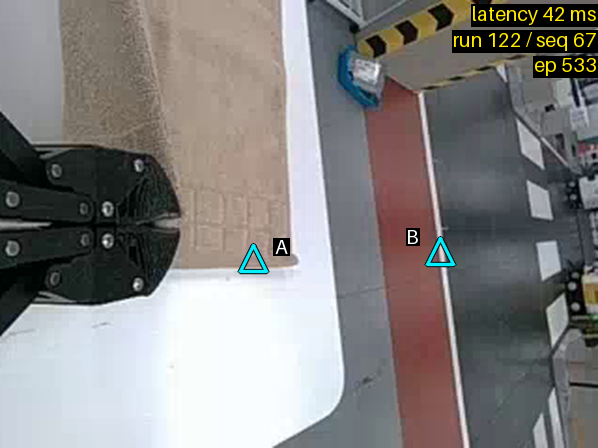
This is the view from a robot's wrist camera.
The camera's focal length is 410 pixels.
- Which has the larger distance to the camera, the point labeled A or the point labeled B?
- the point labeled B
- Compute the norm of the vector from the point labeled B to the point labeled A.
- approx. 9.0 feet
